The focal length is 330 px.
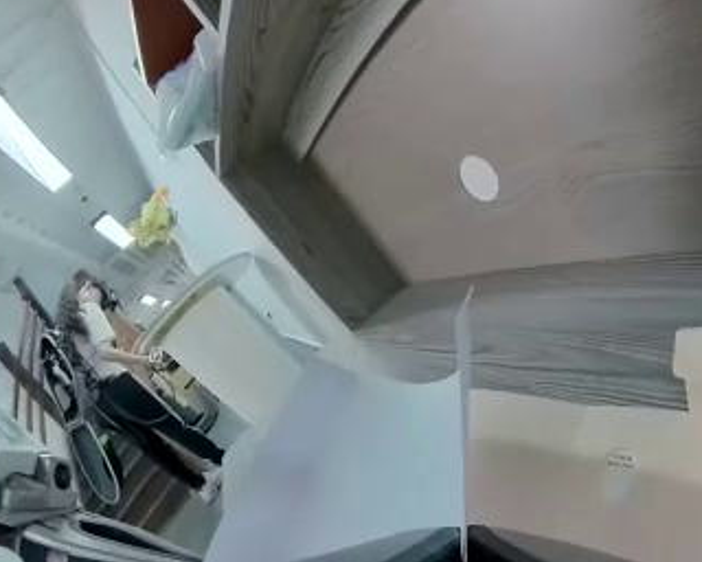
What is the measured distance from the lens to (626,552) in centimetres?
6.7

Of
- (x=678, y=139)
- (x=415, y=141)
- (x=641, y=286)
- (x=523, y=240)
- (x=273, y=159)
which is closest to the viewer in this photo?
(x=678, y=139)

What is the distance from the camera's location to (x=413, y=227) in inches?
18.83

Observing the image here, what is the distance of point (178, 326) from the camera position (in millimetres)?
1082

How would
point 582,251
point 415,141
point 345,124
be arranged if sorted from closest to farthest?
point 582,251, point 415,141, point 345,124

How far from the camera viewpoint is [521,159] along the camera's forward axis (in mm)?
269

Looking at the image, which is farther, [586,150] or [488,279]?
[488,279]

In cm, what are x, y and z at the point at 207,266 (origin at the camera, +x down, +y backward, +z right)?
(-6.2, -123.5, -51.3)

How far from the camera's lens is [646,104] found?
156 millimetres

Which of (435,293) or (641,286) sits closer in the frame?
(641,286)

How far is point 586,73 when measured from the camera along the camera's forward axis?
0.594 feet

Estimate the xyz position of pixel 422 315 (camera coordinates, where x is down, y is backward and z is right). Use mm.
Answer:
(43, -431, 92)

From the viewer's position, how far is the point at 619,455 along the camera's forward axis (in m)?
0.10

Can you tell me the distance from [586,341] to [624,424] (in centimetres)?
8.2

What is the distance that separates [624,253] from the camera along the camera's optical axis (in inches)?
8.85

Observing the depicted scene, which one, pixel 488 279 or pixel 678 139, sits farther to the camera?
pixel 488 279

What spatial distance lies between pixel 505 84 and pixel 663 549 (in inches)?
12.57

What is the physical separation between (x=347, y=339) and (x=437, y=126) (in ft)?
1.21

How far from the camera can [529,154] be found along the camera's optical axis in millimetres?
260

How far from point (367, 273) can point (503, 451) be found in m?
0.47

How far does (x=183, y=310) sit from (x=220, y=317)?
0.401ft

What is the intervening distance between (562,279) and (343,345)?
1.263ft

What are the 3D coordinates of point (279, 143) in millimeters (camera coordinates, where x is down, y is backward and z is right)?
(-230, -583, -125)
